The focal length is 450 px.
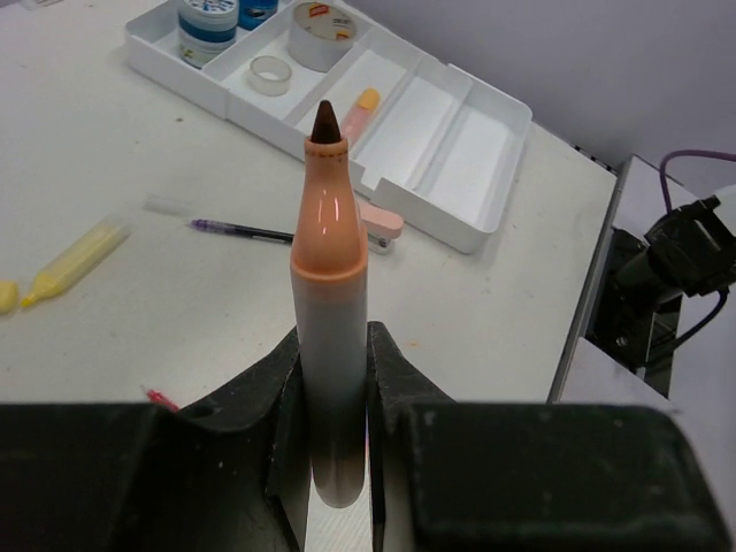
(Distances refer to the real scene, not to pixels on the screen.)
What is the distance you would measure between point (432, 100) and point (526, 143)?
0.152 metres

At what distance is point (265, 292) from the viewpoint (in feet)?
1.350

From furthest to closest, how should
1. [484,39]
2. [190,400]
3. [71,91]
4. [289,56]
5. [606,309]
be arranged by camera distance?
[484,39] → [289,56] → [606,309] → [71,91] → [190,400]

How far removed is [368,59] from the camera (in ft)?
2.096

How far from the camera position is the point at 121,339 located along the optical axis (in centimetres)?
35.4

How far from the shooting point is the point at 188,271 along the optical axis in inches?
15.75

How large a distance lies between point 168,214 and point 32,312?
0.137 m

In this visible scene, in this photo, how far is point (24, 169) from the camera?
15.87 inches

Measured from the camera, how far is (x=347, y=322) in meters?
0.089

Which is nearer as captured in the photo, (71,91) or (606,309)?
(71,91)

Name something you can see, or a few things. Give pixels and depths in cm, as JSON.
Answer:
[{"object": "white divided tray", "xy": [483, 196], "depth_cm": 56.2}, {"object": "uncapped marker", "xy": [330, 299], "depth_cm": 8.4}, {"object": "dark purple pen", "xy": [243, 230], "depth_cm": 43.2}, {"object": "pink-orange marker", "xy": [362, 109], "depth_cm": 55.3}]

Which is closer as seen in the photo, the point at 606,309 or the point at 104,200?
the point at 104,200

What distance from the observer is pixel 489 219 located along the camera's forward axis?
524 mm

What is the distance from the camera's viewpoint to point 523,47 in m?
0.682

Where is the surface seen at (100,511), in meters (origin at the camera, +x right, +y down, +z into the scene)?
(-0.017, 0.015, 0.030)

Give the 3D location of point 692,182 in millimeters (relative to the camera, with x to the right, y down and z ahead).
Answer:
(530, -156, 709)

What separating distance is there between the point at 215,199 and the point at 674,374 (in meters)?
0.545
